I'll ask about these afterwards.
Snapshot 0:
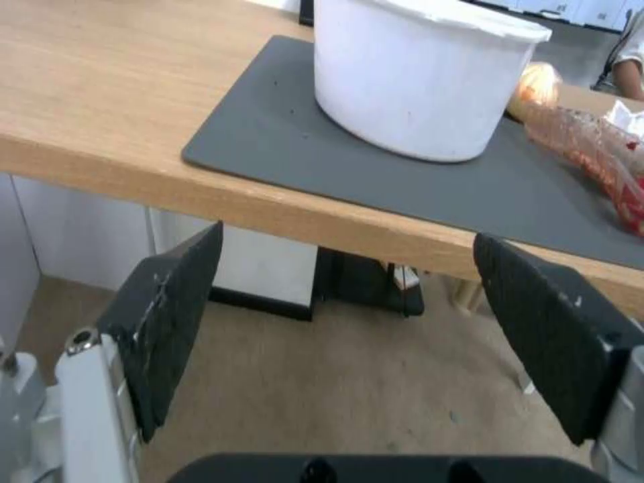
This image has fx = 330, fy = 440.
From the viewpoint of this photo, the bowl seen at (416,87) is 27.2 cm away.
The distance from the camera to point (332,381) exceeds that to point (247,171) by 81.5 cm.
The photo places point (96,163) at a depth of 25.0 cm.
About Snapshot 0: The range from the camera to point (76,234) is 105.4 cm.
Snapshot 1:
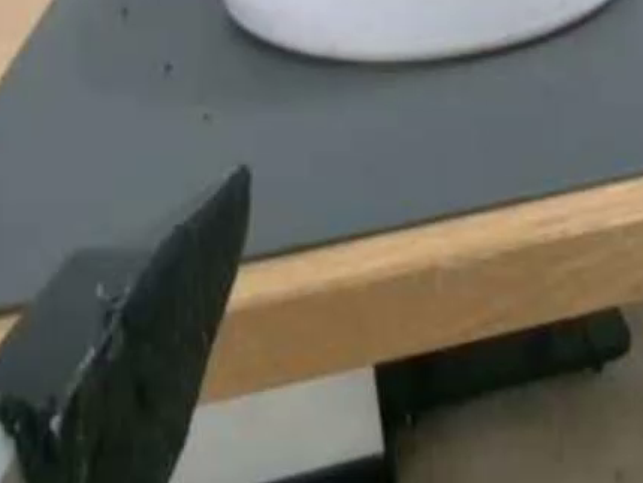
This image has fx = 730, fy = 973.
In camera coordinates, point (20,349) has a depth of 9.4 cm.
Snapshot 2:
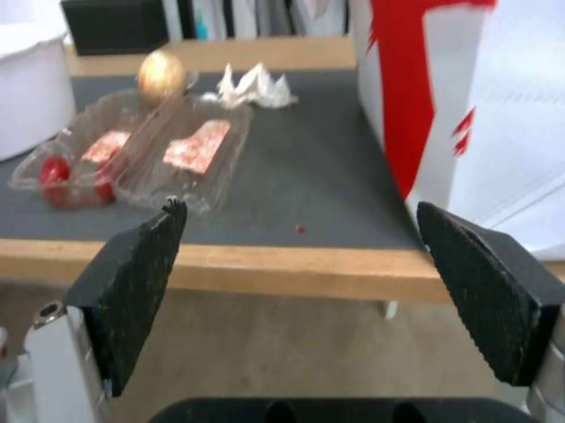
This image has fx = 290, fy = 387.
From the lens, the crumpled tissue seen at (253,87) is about 44.8 cm away.
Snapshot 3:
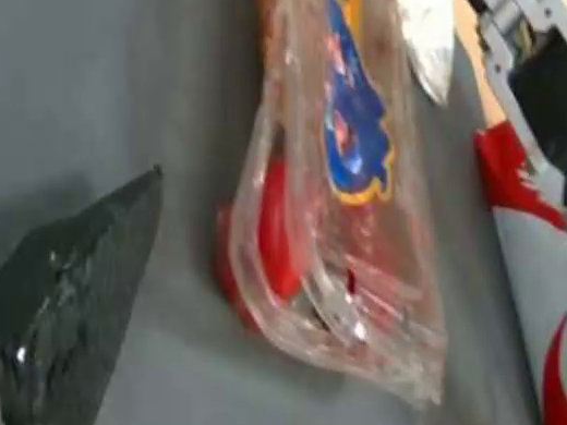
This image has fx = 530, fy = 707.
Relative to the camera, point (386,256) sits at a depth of 17.4 cm.
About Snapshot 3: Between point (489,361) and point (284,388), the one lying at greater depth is point (489,361).
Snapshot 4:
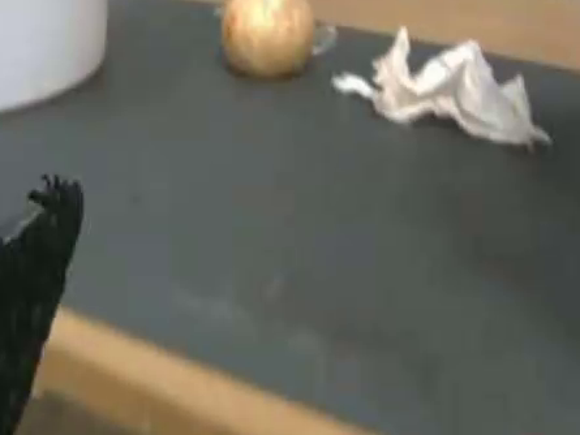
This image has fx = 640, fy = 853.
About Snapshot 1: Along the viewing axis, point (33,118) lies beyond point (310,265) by 9.3 cm.
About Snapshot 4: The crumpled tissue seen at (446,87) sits 45.2 cm from the camera.
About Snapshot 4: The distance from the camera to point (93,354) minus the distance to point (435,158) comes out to -13.4 cm.
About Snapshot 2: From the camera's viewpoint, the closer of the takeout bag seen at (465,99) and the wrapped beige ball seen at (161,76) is the takeout bag.
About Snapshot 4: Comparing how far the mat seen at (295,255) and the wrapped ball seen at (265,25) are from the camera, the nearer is the mat.
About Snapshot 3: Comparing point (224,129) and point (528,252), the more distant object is point (528,252).
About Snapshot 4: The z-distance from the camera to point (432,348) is 29.4 cm.
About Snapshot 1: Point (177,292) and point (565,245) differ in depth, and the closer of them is point (177,292).
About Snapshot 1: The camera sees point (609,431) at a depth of 113.6 cm.
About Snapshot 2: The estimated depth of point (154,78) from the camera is 45.2 cm.
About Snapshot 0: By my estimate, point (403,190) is 27.1 cm from the camera.
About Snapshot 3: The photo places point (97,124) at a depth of 14.4 cm.
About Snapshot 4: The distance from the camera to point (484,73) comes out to 44.2 cm.
